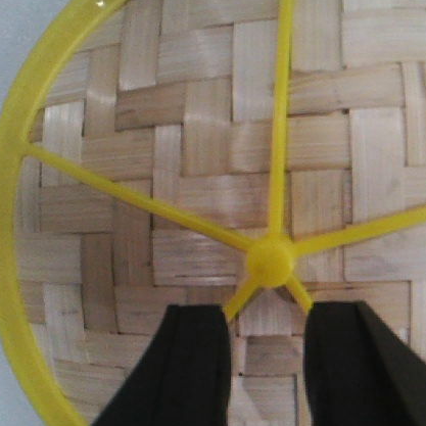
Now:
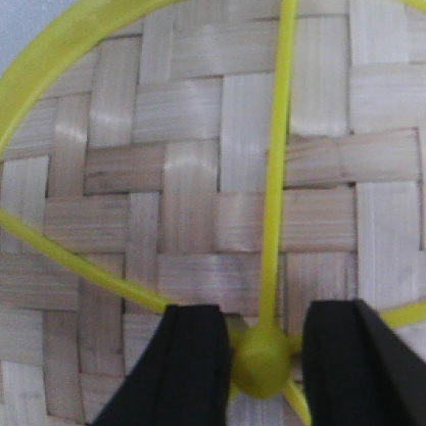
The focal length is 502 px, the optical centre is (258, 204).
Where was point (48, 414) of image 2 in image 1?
[85, 328]
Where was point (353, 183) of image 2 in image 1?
[347, 109]
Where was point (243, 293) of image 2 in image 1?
[255, 207]
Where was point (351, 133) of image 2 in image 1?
[344, 67]
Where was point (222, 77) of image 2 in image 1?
[232, 25]
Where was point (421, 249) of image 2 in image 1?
[406, 165]
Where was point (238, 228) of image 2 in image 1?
[249, 151]
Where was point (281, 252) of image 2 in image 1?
[286, 171]
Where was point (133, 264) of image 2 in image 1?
[159, 187]
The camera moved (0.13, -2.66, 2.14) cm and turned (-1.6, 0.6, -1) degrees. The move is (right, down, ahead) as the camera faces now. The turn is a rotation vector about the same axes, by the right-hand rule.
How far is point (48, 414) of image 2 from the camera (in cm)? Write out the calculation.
In image 1: (85, 328)
Lens distortion: small
Without the rotation = (85, 328) rotated by (1.6, -0.6, 1) degrees = (78, 311)
Parallax in y = 311 - 414 = -103 px
Pixels from centre = 311 - 204 = 107 px
Depth = (focal length * move down - pixels from centre * move ahead) / parallax = (502 * (-2.66) - 107 * 2.14) / (-103) = (-1335.32 - 228.98) / (-103) = -1564.3 / (-103) = 15.2 cm
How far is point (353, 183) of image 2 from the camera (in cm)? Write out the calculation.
In image 1: (347, 109)
Lens distortion: small
Without the rotation = (347, 109) rotated by (1.6, -0.6, 1) degrees = (344, 96)
Parallax in y = 96 - 183 = -87 px
Pixels from centre = 96 - 204 = -108 px
Depth = (focal length * move down - pixels from centre * move ahead) / parallax = (502 * (-2.66) - (-108) * 2.14) / (-87) = (-1335.32 - (-231.12)) / (-87) = -1104.2 / (-87) = 12.7 cm
